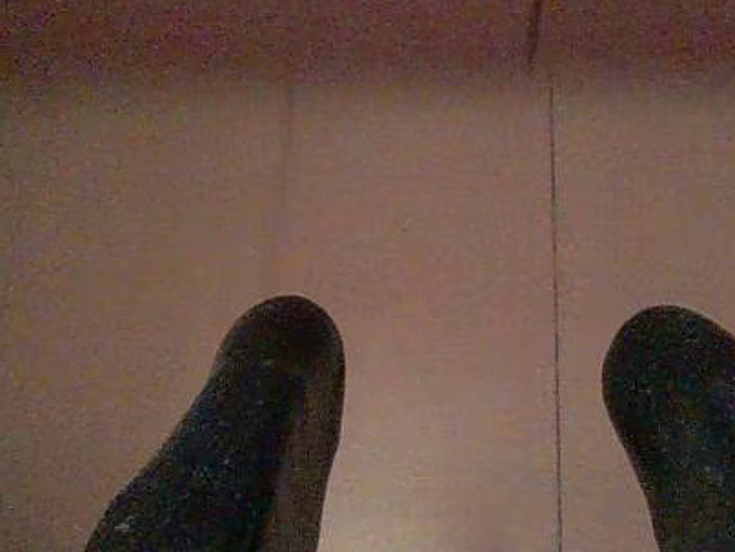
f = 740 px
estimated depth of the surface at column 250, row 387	7.7 cm
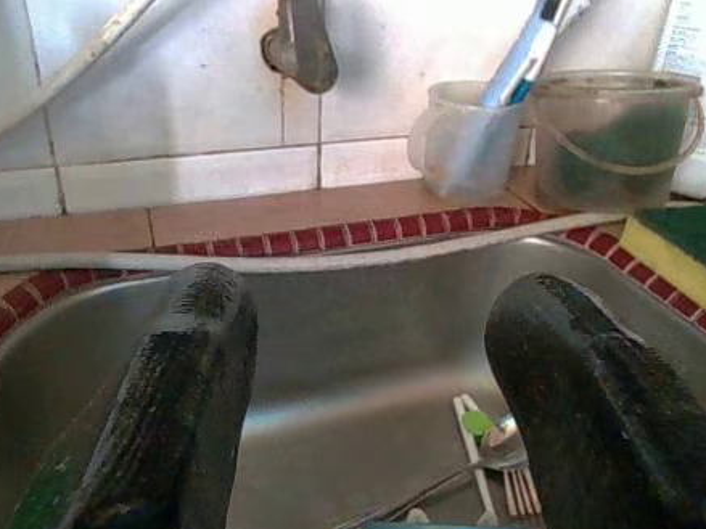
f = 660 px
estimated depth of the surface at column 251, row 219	46.0 cm
